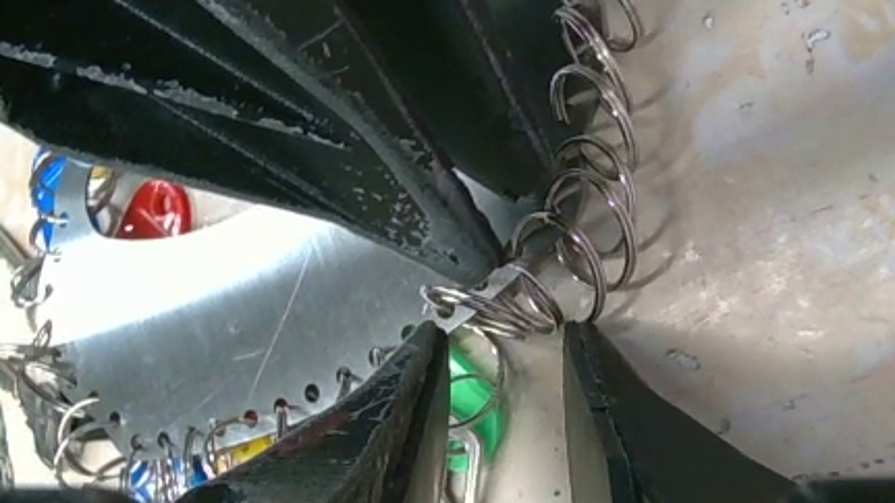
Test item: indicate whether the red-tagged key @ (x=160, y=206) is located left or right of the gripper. left
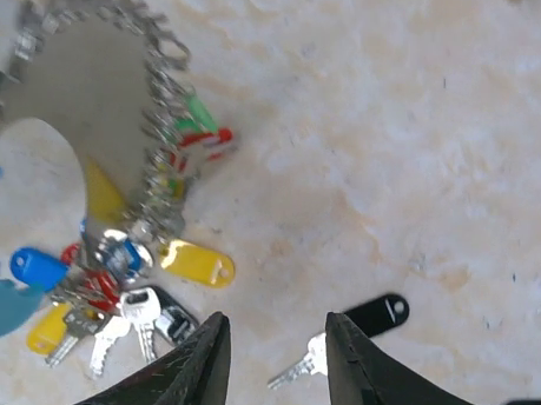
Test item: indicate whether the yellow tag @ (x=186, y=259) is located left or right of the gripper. left
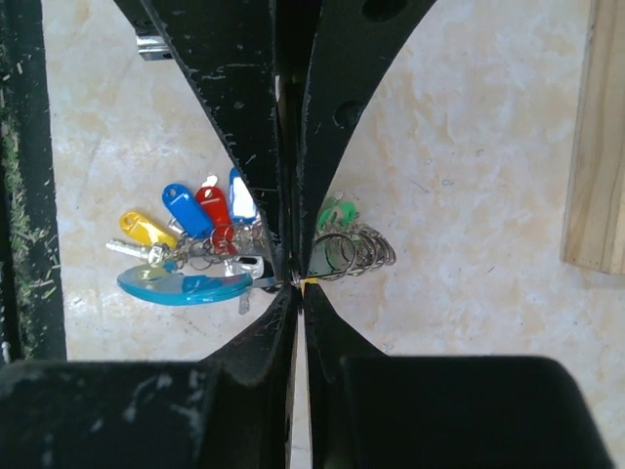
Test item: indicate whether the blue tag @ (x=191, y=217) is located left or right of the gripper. left
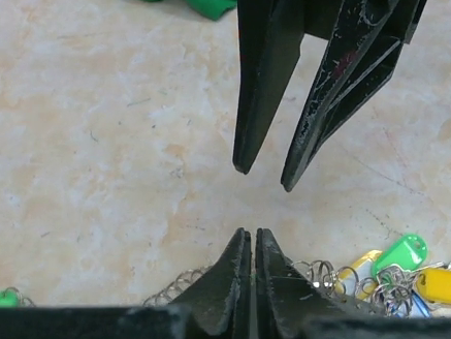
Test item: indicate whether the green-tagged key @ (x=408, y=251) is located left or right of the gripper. right
